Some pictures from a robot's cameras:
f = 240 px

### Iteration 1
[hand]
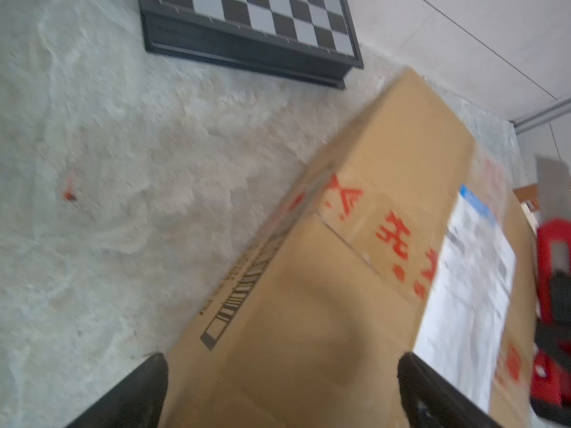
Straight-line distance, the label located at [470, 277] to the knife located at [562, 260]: 10.7cm.
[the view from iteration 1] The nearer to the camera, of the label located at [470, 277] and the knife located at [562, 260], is the label.

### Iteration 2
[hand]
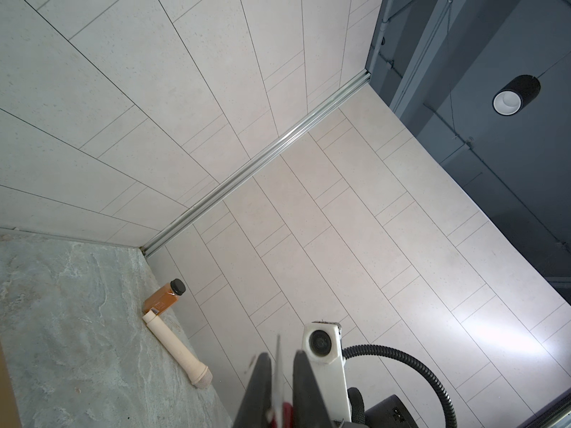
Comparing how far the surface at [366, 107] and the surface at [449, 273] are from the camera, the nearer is the surface at [449, 273].
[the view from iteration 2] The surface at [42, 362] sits 34.9cm from the camera.
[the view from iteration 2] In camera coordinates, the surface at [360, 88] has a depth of 85.4cm.
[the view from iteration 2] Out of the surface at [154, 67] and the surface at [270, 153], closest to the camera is the surface at [154, 67].
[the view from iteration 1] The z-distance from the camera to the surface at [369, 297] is 11.5cm.
